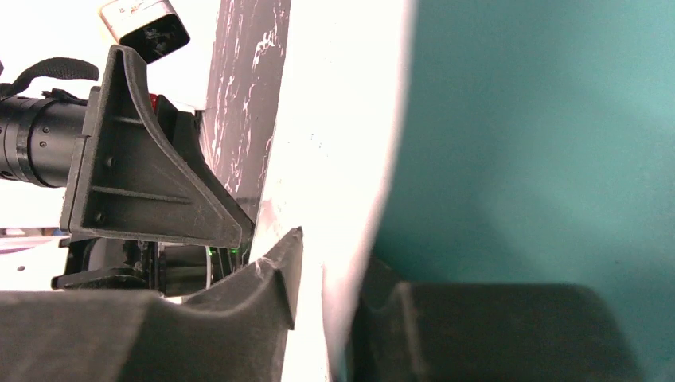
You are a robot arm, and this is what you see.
Comparing the spot at column 215, row 223 and the spot at column 495, row 337, the smaller distance from the camera belongs to the spot at column 495, row 337.
The spot at column 119, row 228 lies at roughly 183 mm from the camera.
The estimated depth of the spot at column 427, row 209 from the camera is 110 mm.
